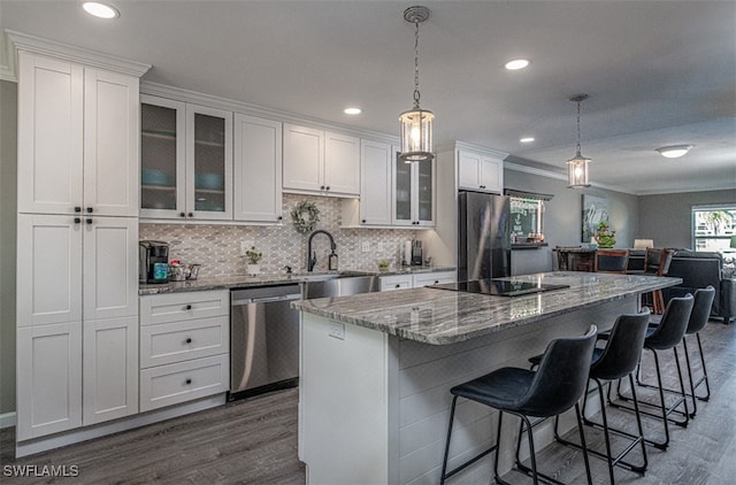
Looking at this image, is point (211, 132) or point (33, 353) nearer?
point (33, 353)

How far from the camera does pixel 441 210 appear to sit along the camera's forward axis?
501cm

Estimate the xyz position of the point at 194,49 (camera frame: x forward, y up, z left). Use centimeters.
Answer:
(252, 117, 105)

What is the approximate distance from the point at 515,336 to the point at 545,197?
557 cm

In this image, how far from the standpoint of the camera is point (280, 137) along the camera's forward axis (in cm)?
374

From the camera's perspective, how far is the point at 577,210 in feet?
27.5

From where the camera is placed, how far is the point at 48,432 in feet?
7.98

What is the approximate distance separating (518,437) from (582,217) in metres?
7.37

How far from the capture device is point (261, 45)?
246 cm

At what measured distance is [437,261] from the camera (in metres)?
5.07

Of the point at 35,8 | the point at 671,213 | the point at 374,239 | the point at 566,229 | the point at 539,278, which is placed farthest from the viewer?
the point at 671,213

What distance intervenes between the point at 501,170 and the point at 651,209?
7.89 metres

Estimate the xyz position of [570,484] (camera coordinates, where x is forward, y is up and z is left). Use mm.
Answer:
(2105, -1231, -1032)

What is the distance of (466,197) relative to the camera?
484cm

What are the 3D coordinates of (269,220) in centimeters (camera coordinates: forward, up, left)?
(366, 20, 87)

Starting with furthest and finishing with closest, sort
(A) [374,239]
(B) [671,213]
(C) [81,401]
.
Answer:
(B) [671,213] > (A) [374,239] > (C) [81,401]

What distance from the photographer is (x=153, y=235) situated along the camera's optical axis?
3.30 meters

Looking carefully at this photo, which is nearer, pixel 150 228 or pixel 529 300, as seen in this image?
pixel 529 300

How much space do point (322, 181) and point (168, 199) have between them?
1434 millimetres

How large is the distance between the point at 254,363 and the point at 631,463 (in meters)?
2.54

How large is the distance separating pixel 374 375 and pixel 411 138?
120 centimetres

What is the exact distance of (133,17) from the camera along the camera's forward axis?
2.15 metres

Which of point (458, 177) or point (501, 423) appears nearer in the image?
point (501, 423)
